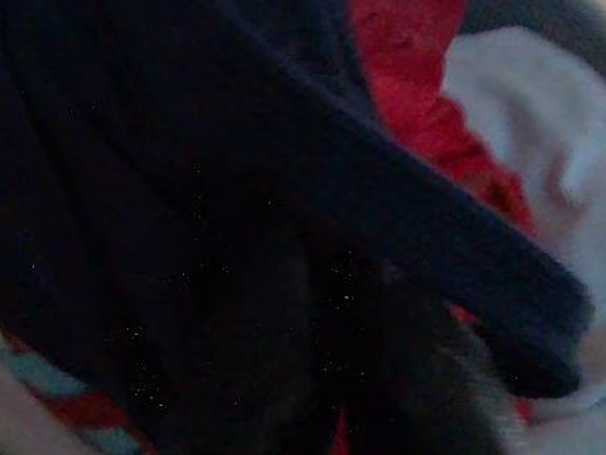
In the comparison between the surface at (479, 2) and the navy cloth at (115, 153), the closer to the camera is the navy cloth at (115, 153).
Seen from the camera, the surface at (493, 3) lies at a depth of 10.8 inches.
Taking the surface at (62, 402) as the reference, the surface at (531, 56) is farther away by 4.7 inches.
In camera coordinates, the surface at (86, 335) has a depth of 3.9 inches.
